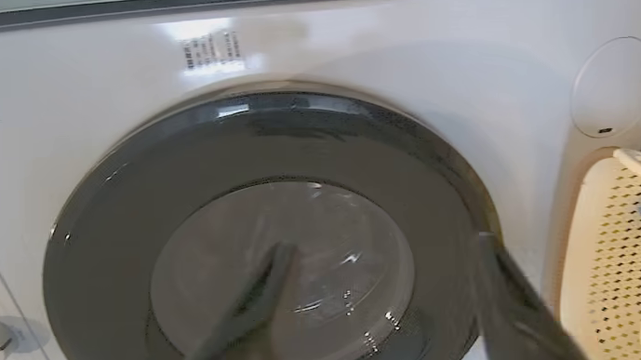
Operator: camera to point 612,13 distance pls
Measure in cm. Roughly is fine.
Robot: 44 centimeters
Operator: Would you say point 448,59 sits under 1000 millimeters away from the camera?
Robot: yes
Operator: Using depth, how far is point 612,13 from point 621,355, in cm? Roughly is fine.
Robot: 40 centimeters
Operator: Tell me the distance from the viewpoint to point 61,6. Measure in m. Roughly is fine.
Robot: 0.39 meters
